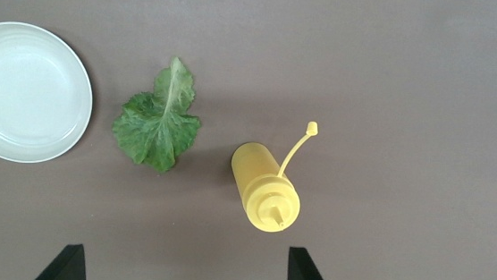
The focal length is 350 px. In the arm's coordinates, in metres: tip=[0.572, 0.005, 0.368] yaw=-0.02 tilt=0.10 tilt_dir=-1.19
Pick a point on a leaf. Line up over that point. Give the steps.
Leaf: pixel (154, 130)
Going straight down, the gripper lands at: (193, 120)
Offset right in the image ~ -0.059 m
Offset up in the image ~ -0.013 m
Image right, in the arm's axes = (cos(yaw), sin(yaw)) = (cos(-0.02), sin(-0.02)) = (1.000, -0.020)
Image up, in the arm's axes = (-sin(yaw), cos(yaw)) = (0.020, 1.000)
Move = offset right * image right + offset up * image up = -0.059 * (1.000, -0.020) + (-0.013) * (0.020, 1.000) = (-0.059, -0.012) m
Target = tip + move = (0.572, 0.005) + (-0.059, -0.012) = (0.513, -0.007) m
Distance to move = sqrt((-0.059)**2 + (-0.012)**2) = 0.060 m
Lined up already (within 0.02 m)? 0.060 >= 0.02, so no
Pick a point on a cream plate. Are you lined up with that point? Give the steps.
Cream plate: pixel (19, 89)
Going straight down, the gripper lands at: (193, 120)
Offset right in the image ~ -0.253 m
Offset up in the image ~ 0.050 m
Image right, in the arm's axes = (cos(yaw), sin(yaw)) = (cos(-0.02), sin(-0.02)) = (1.000, -0.020)
Image up, in the arm's axes = (-sin(yaw), cos(yaw)) = (0.020, 1.000)
Move = offset right * image right + offset up * image up = -0.253 * (1.000, -0.020) + 0.050 * (0.020, 1.000) = (-0.252, 0.055) m
Target = tip + move = (0.572, 0.005) + (-0.252, 0.055) = (0.320, 0.060) m
Distance to move = sqrt((-0.252)**2 + 0.055**2) = 0.258 m
Lined up (within 0.02 m)? 0.258 >= 0.02, so no
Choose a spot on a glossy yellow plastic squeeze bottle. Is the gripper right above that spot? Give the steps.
Glossy yellow plastic squeeze bottle: pixel (271, 201)
Going straight down, the gripper lands at: (193, 120)
Offset right in the image ~ 0.084 m
Offset up in the image ~ -0.065 m
Image right, in the arm's axes = (cos(yaw), sin(yaw)) = (cos(-0.02), sin(-0.02)) = (1.000, -0.020)
Image up, in the arm's axes = (-sin(yaw), cos(yaw)) = (0.020, 1.000)
Move = offset right * image right + offset up * image up = 0.084 * (1.000, -0.020) + (-0.065) * (0.020, 1.000) = (0.083, -0.067) m
Target = tip + move = (0.572, 0.005) + (0.083, -0.067) = (0.655, -0.062) m
Distance to move = sqrt(0.083**2 + (-0.067)**2) = 0.107 m
Lined up (within 0.02 m)? 0.107 >= 0.02, so no
